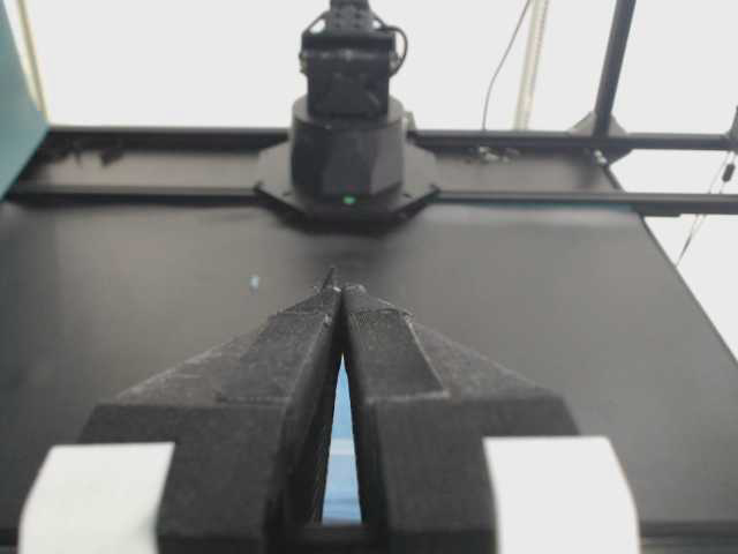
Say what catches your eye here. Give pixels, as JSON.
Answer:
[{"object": "towel", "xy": [343, 463]}]

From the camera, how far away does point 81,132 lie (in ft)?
2.91

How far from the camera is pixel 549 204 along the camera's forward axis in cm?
75.3

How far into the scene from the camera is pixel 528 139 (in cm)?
88.2
